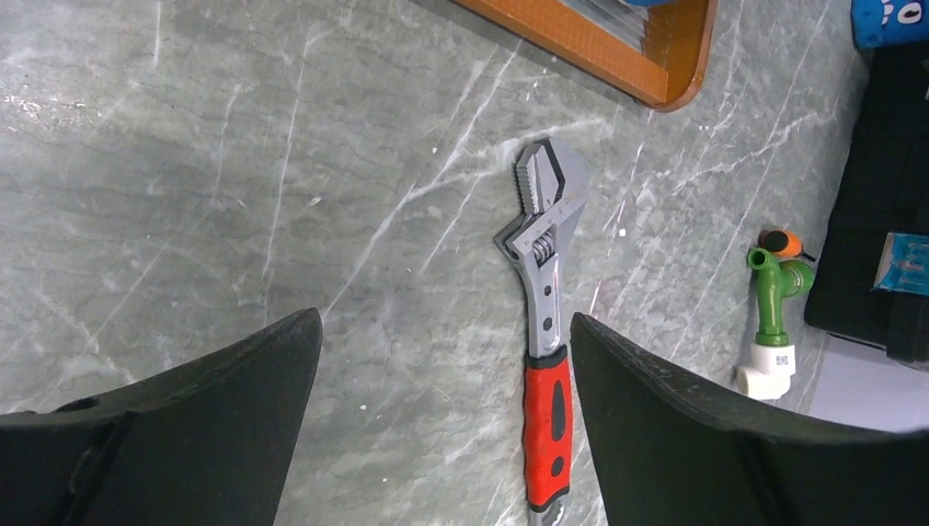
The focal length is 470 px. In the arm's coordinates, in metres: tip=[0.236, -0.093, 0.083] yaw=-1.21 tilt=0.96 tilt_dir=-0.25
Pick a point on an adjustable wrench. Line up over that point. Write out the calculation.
Adjustable wrench: at (534, 241)
Where the gripper would land: (341, 284)
Gap right in the picture ≈ 0.104 m
Gap up in the picture ≈ 0.015 m
Picture right, in the arm's axes = (cos(yaw), sin(yaw)) = (cos(-1.21), sin(-1.21)) = (0.353, -0.936)
Picture up, in the arm's axes = (-sin(yaw), cos(yaw)) = (0.936, 0.353)
Move = gap right · picture right + gap up · picture up = 0.104 · (0.353, -0.936) + 0.015 · (0.936, 0.353) = (0.051, -0.092) m
New position = tip + move = (0.236, -0.093) + (0.051, -0.092) = (0.287, -0.185) m
Distance to move = √(0.051² + (-0.092)²) = 0.105 m
Lined up already (within 0.02 m)? 0.105 ≥ 0.02, so no
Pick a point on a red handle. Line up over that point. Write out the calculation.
Red handle: at (550, 415)
Where the gripper would land: (341, 284)
Gap right in the picture ≈ 0.126 m
Gap up in the picture ≈ -0.094 m
Picture right, in the arm's axes = (cos(yaw), sin(yaw)) = (cos(-1.21), sin(-1.21)) = (0.353, -0.936)
Picture up, in the arm's axes = (-sin(yaw), cos(yaw)) = (0.936, 0.353)
Move = gap right · picture right + gap up · picture up = 0.126 · (0.353, -0.936) + (-0.094) · (0.936, 0.353) = (-0.044, -0.151) m
New position = tip + move = (0.236, -0.093) + (-0.044, -0.151) = (0.192, -0.244) m
Distance to move = √((-0.044)² + (-0.151)²) = 0.157 m
Lined up already (within 0.02 m)? 0.157 ≥ 0.02, so no
